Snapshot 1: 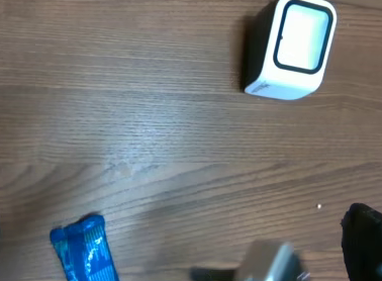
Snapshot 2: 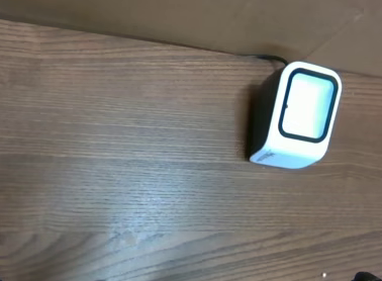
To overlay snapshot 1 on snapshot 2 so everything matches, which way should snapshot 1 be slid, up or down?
Down.
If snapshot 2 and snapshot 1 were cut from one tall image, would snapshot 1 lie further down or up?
Down.
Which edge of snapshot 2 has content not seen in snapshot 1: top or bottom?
Top.
